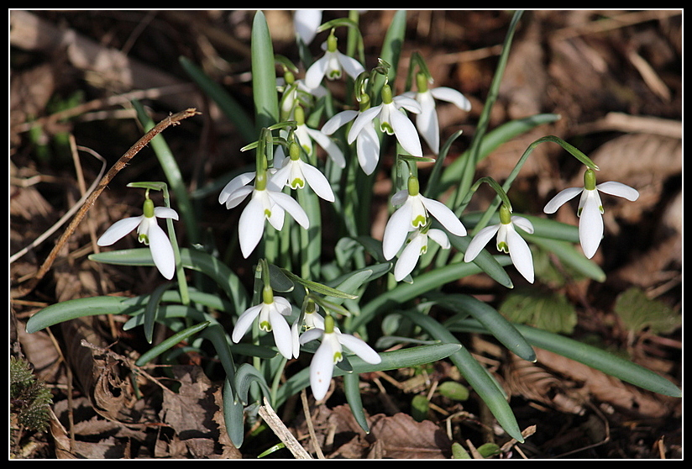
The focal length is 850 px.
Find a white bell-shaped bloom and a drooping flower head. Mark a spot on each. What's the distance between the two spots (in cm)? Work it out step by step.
White bell-shaped bloom: pixel (590, 208), depth ≈ 34.5 cm
Drooping flower head: pixel (259, 207), depth ≈ 32.8 cm
Offset in the image plane ≈ 13.3 cm
Depth offset = 34.5 - 32.8 = 1.7 cm
Straight-line distance = sqrt(offset in the image plane^2 + depth offset^2) = sqrt(13.3^2 + 1.7^2) = 13.4 cm
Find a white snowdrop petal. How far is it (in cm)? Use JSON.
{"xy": [322, 370], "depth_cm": 32.3}
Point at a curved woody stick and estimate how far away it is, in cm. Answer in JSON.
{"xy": [99, 190], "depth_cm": 38.0}
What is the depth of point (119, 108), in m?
0.573
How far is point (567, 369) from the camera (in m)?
0.476
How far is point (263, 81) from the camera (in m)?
0.400
